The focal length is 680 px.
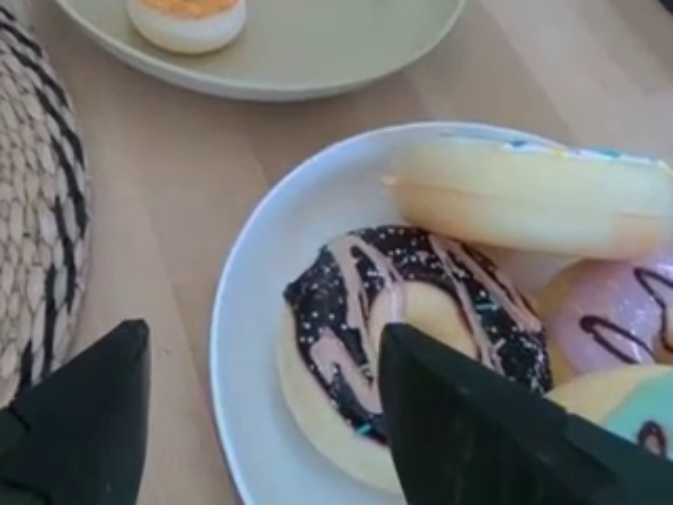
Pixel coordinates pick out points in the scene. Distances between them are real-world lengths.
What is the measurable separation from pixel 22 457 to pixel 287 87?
0.21 metres

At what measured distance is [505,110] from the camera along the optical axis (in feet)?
1.03

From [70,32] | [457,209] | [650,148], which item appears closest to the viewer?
[457,209]

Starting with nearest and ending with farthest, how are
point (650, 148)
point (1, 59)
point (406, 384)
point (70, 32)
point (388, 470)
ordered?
point (406, 384), point (388, 470), point (1, 59), point (70, 32), point (650, 148)

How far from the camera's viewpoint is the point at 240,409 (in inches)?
7.72

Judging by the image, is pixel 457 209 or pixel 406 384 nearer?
pixel 406 384

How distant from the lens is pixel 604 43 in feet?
1.17

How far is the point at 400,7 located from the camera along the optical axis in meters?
0.32

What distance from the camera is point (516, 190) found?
0.20 metres

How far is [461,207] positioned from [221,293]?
7.5cm

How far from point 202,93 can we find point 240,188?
0.05 m

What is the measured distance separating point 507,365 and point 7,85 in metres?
0.20

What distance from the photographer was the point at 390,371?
109 mm

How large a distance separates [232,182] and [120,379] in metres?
0.18

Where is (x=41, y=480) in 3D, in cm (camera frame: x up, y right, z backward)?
(-2.0, -2.5, -5.5)

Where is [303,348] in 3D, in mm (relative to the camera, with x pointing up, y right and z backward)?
(-27, -10, -197)

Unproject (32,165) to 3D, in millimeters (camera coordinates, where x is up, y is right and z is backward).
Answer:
(32, -109, -232)

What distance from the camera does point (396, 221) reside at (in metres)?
0.25

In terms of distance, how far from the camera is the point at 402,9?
0.32 meters

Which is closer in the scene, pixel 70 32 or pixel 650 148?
pixel 70 32

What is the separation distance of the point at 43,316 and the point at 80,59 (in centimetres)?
11.9

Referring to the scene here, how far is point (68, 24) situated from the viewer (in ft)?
0.90

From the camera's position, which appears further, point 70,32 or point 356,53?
point 356,53
